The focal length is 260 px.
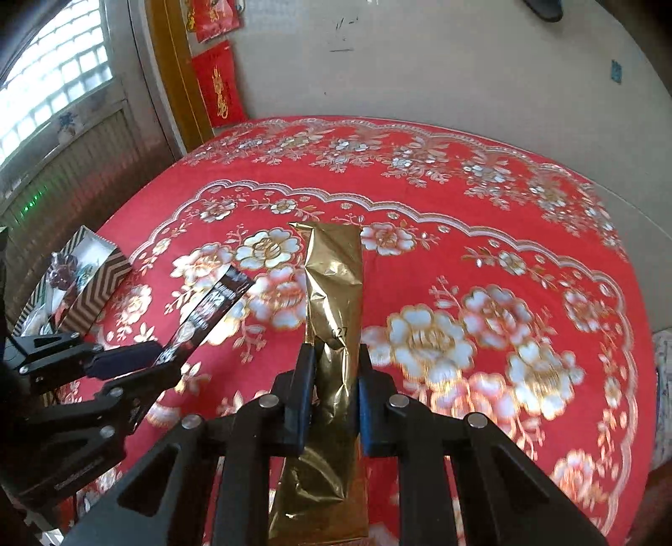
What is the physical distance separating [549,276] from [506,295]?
0.062 metres

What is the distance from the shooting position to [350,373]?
9.6 centimetres

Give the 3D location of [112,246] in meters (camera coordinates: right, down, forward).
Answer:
(-0.247, -0.042, 0.209)

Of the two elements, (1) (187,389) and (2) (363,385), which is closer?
(2) (363,385)

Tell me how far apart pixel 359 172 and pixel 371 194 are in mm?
52

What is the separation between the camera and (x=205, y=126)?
617 millimetres

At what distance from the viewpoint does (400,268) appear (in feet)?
0.653

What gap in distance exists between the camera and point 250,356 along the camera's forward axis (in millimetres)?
165

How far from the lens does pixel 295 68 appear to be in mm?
418

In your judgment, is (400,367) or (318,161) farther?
(318,161)

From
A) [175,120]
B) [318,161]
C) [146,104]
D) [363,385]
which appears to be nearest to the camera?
[363,385]

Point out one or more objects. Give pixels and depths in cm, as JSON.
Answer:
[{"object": "crumpled gold foil packet", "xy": [333, 294], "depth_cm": 11.4}]

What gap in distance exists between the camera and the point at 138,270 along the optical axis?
0.235 m

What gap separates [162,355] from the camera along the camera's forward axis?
0.137 m

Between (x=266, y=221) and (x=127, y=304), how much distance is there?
0.176 metres

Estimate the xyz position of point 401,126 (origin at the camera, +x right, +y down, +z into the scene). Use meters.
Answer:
(0.127, -0.292, 0.405)

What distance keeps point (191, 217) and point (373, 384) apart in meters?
0.299

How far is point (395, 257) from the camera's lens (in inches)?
8.13
